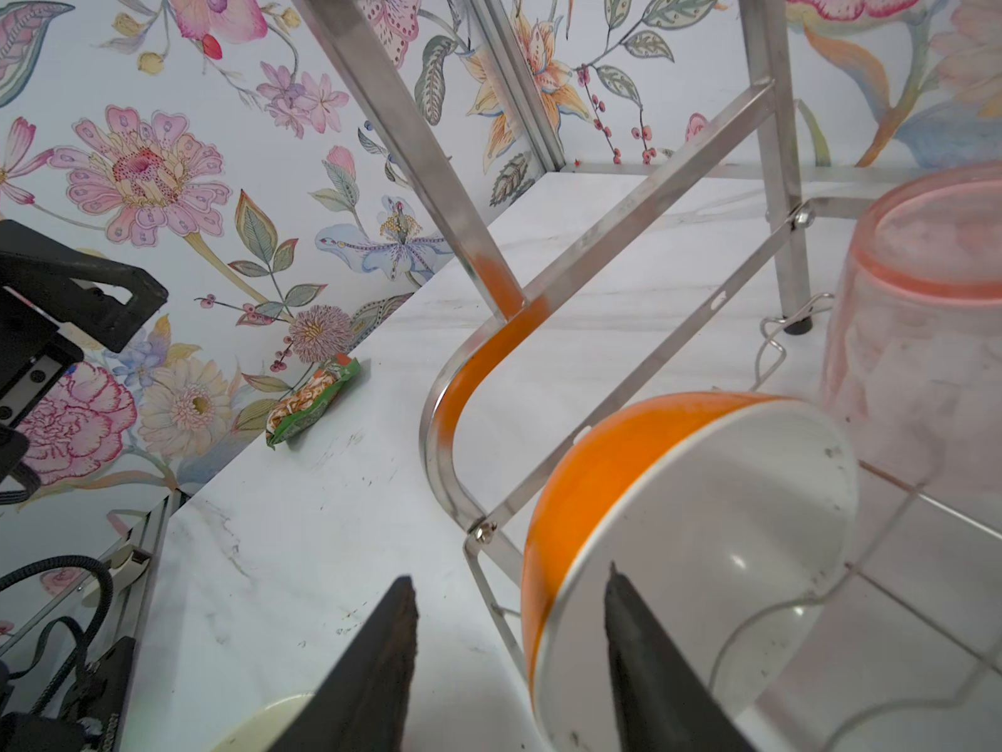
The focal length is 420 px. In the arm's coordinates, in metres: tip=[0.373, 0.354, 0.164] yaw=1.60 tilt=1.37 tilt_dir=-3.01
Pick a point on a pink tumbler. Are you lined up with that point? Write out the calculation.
Pink tumbler: at (974, 338)
Spot straight below the gripper: (527, 619)
Gap right in the image ~ 0.131 m
Gap up in the image ~ 0.051 m
Image right, in the arm's axes = (cos(yaw), sin(yaw)) = (cos(1.60), sin(1.60)) = (-0.029, 1.000)
Image up, in the arm's axes = (-sin(yaw), cos(yaw)) = (-1.000, -0.029)
Move = gap right * image right + gap up * image up = 0.131 * (-0.029, 1.000) + 0.051 * (-1.000, -0.029) = (-0.055, 0.130) m
Goal = tip + move = (0.373, 0.354) + (-0.055, 0.130) = (0.318, 0.484) m
Length of the move = sqrt((-0.055)**2 + 0.130**2) = 0.141 m
Lined up (within 0.02 m)? 0.141 >= 0.02, so no
